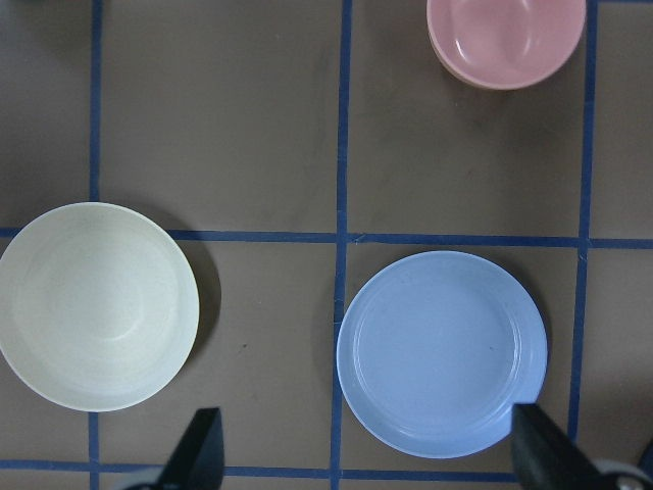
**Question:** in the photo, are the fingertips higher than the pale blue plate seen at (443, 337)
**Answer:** No.

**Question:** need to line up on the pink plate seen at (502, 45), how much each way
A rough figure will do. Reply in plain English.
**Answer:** Go 156 millimeters to the right and 217 millimeters up.

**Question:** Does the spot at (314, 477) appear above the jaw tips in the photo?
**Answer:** No.

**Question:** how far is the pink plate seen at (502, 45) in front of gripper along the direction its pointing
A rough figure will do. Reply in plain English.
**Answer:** Close to 326 millimeters.

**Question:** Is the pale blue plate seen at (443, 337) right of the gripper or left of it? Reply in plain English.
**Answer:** It's right for the pale blue plate seen at (443, 337).

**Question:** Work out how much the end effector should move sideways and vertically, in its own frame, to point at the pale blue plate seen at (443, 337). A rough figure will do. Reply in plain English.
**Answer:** In gripper coordinates, pointing the fingers straight at the pale blue plate seen at (443, 337) calls for a shift of 101 millimeters to the right and 69 millimeters down.

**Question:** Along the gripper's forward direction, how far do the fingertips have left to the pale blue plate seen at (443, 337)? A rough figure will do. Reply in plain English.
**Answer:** The pale blue plate seen at (443, 337): 307 millimeters.

